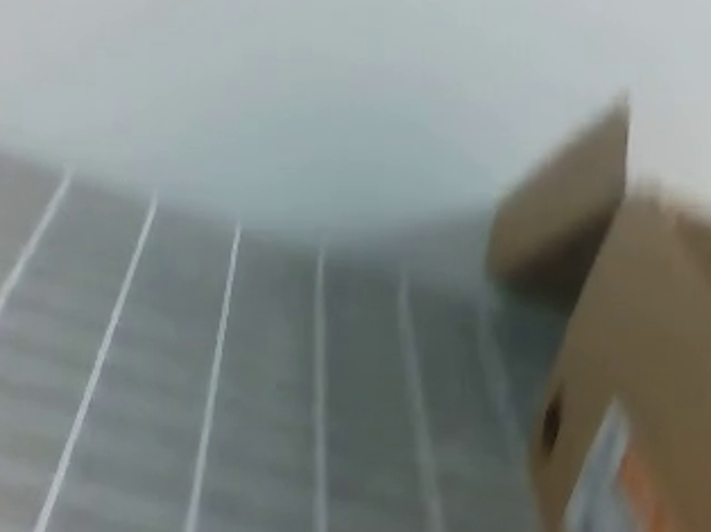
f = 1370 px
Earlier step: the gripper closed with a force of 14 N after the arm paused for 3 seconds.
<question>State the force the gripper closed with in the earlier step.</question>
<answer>The gripper closed with a force of 14 N.</answer>
<question>Is the box at 678,399 more in the foreground than the point at 114,28? Write 1 for yes and 0 for no.</question>
<answer>1</answer>
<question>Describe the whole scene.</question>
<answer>A blurry view shows a grey surface with thin pale lines running across it, below a plain whitish area. On the right is part of a brown cardboard box with an open flap, a dark hole and a white and orange patch.</answer>
<question>Check whether the distance from the camera to the label at 621,521 exceeds 10 in. Write 1 for yes and 0 for no.</question>
<answer>1</answer>
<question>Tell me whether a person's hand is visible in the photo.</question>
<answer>No, none is visible.</answer>
<question>How far is the box at 678,399 away from the point at 347,173?</question>
<answer>13.5 in.</answer>
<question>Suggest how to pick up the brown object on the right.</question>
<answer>Grip it gently without crushing it.</answer>
